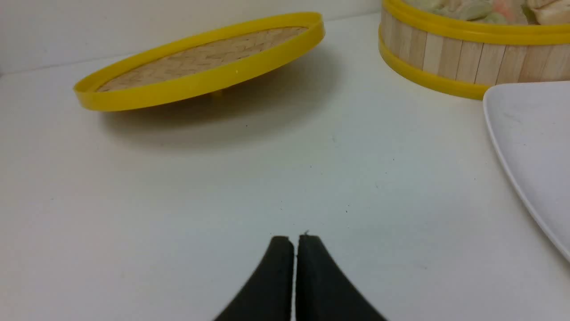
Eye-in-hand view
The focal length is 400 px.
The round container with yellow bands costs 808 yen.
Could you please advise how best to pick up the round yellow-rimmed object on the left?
Grip it gently by its rim
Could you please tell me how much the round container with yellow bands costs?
It costs 808 yen.
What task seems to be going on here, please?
Handling items on a table
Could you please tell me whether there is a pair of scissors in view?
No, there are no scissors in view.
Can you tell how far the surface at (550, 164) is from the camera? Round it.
I'd estimate 31cm.
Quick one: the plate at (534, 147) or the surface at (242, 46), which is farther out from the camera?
The surface at (242, 46) is further.
